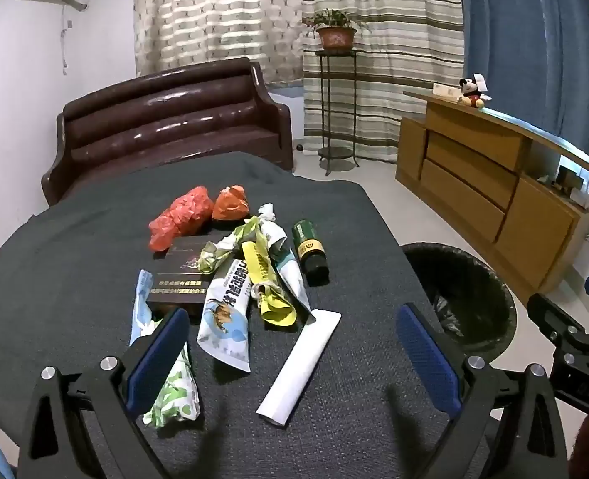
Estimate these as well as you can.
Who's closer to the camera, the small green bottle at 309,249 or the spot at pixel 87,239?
small green bottle at 309,249
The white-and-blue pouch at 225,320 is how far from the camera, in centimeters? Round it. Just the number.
14
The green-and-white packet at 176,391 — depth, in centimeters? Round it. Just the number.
11
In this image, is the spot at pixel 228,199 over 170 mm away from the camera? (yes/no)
yes
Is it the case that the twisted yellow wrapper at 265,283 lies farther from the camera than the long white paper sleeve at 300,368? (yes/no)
yes
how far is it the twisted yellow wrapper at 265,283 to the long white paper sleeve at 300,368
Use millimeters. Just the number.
65
